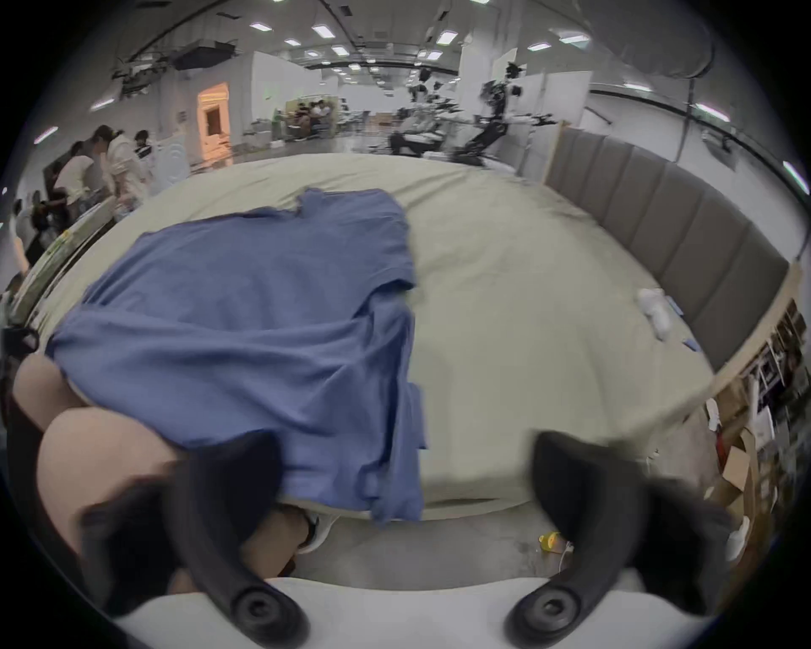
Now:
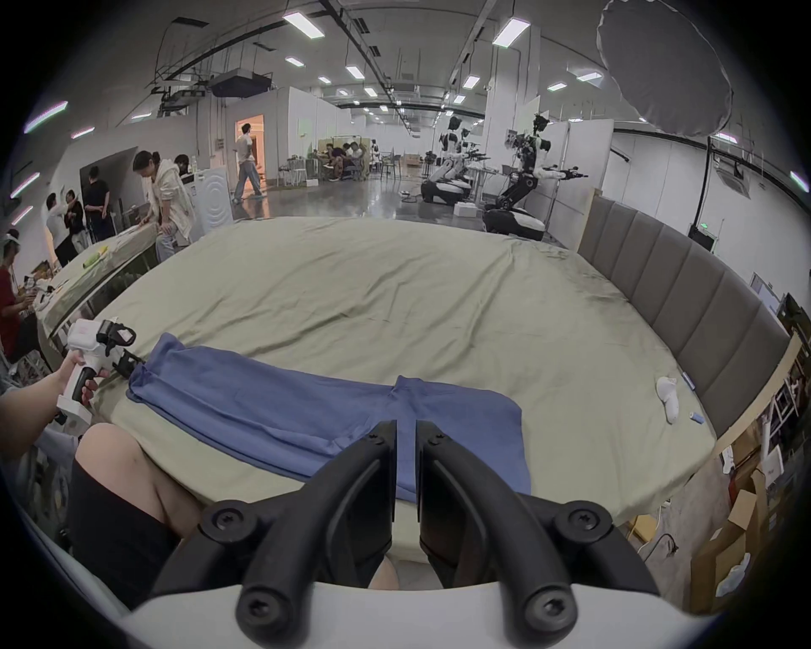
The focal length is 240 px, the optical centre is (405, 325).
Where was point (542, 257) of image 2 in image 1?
[502, 181]
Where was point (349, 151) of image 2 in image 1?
[315, 109]
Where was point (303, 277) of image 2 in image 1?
[229, 198]
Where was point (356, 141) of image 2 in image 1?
[324, 99]
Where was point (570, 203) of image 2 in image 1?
[543, 152]
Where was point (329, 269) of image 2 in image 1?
[256, 189]
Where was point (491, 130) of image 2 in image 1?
[466, 85]
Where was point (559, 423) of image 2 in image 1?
[504, 306]
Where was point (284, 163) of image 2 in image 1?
[248, 127]
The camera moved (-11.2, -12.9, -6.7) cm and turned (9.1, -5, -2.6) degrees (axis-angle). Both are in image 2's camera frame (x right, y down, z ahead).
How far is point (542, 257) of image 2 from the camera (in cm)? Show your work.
Same point in image 1: (502, 181)
Lens distortion: too large to triangulate
Estimated depth ≈ 88.8 cm
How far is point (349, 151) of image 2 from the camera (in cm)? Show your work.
Same point in image 1: (315, 109)
Lens distortion: too large to triangulate
Estimated depth ≈ 548.1 cm
